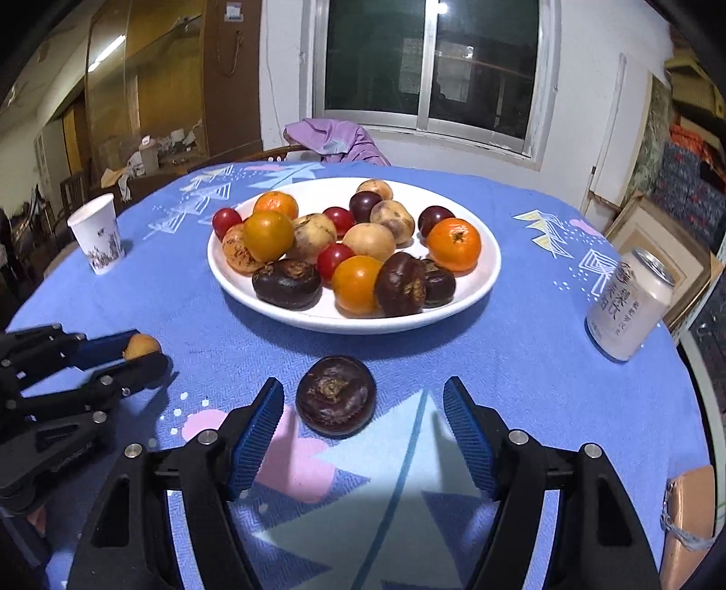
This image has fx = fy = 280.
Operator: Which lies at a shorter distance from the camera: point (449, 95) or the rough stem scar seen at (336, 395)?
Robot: the rough stem scar seen at (336, 395)
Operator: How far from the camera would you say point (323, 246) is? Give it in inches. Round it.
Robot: 8 in
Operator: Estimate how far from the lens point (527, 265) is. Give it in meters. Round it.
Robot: 0.27 m
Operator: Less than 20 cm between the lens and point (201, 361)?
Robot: yes
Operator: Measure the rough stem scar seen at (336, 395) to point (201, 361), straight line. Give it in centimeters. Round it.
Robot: 10 cm
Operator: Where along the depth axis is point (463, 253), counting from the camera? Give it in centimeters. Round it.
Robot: 21 cm
